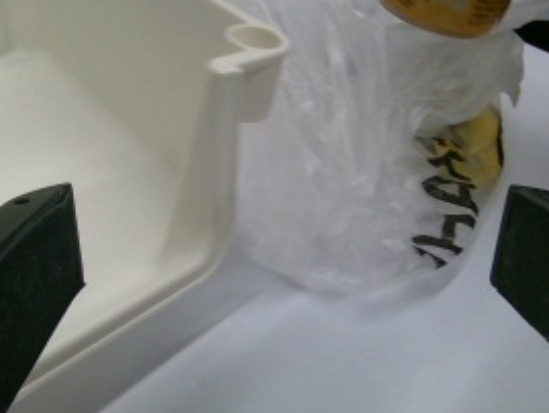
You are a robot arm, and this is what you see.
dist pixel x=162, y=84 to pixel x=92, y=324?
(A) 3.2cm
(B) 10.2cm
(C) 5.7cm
(B)
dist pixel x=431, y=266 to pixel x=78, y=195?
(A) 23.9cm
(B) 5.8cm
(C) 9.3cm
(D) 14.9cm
(D)
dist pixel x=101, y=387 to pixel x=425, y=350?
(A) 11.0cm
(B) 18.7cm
(A)
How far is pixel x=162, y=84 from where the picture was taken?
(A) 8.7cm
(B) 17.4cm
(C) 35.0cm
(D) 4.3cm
(B)
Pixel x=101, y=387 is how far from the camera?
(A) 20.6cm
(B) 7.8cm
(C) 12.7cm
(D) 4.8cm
(C)
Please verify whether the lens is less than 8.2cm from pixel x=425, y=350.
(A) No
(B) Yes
(A)
